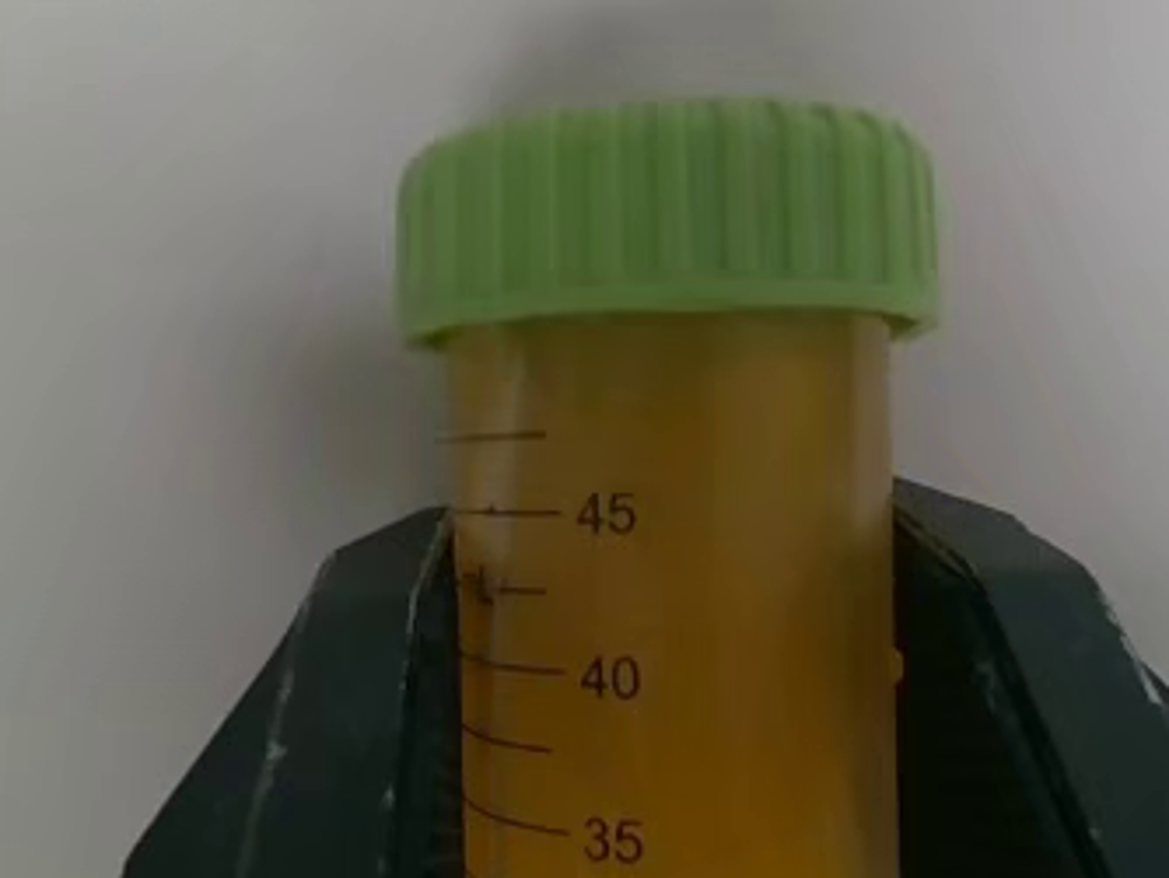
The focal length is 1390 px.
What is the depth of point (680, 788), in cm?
8.0
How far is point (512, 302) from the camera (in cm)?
8.2
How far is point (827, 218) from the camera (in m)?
0.08
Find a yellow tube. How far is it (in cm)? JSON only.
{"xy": [673, 757], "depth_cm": 8.0}
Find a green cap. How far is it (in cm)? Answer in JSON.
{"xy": [666, 215], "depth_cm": 7.9}
